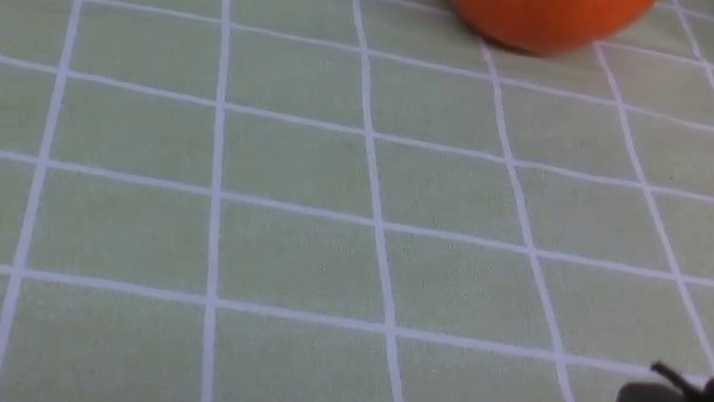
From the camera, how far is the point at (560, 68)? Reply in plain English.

Maybe 0.379 m.

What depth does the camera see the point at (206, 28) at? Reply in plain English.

Looks like 0.333 m.

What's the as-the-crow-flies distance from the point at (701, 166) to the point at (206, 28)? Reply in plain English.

They're about 0.171 m apart.

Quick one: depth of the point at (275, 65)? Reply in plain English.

0.330 m.

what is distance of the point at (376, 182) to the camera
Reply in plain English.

The point at (376, 182) sits about 0.305 m away.

